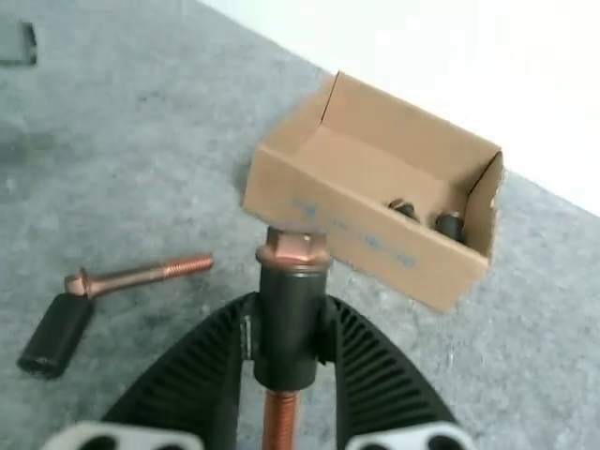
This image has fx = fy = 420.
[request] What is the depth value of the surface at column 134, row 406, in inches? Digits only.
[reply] 3.1
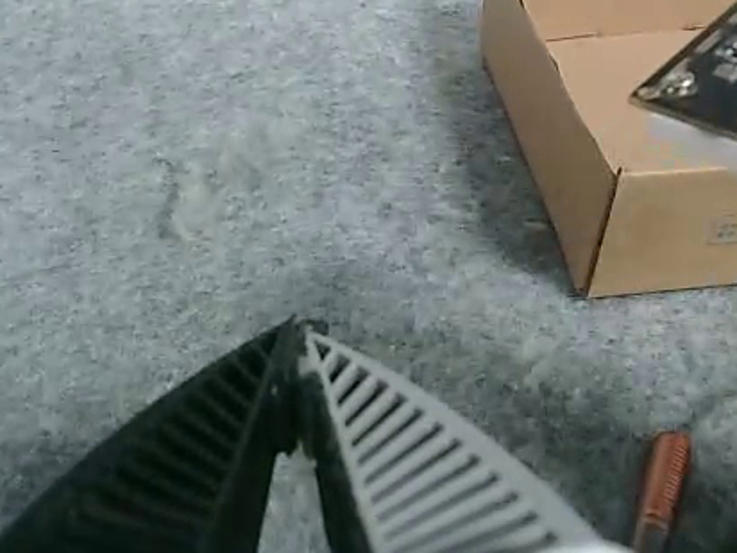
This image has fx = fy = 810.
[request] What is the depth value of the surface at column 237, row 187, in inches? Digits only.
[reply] 11.6
